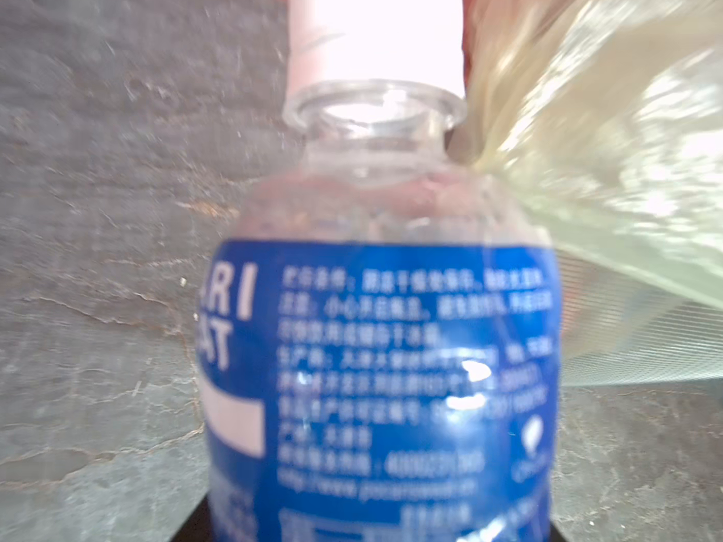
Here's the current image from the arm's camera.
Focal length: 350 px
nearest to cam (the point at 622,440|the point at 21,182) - the point at 21,182
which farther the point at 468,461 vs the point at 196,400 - the point at 196,400
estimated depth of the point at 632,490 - 350 millimetres
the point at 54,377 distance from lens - 231 millimetres
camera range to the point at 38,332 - 236 millimetres
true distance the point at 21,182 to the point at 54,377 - 143 millimetres
